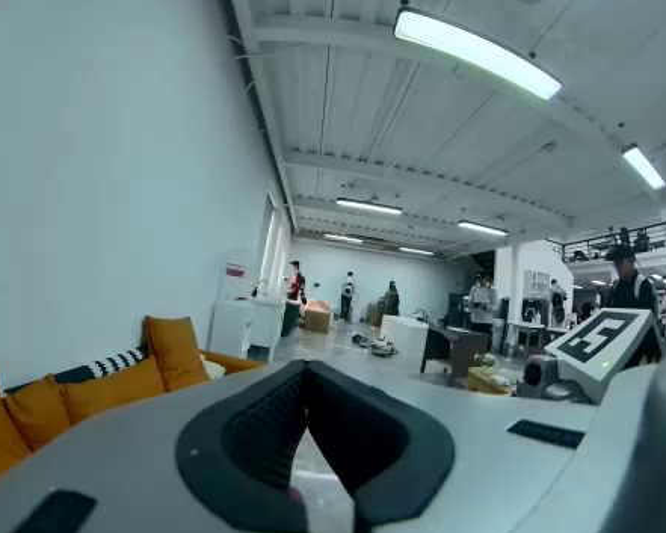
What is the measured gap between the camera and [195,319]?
57.78 inches

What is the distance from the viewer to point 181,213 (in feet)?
3.634

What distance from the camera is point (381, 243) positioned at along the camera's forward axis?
497.6 cm

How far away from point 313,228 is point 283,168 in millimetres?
1828

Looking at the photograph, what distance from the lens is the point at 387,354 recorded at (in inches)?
159.35

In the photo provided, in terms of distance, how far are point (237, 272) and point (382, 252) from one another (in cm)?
376.3

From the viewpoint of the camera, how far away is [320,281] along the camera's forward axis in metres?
4.880

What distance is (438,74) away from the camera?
145.8 centimetres

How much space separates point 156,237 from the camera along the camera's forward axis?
2.986 feet

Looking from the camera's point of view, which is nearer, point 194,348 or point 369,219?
point 194,348

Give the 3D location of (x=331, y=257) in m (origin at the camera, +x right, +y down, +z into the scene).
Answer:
(-0.028, -0.193, 4.882)

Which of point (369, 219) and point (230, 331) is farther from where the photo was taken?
point (369, 219)

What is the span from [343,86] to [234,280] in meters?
2.010

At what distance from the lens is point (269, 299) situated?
114.37 inches

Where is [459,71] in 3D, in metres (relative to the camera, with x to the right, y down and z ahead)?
(0.904, -1.285, 1.159)

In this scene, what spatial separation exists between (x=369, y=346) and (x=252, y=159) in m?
3.713
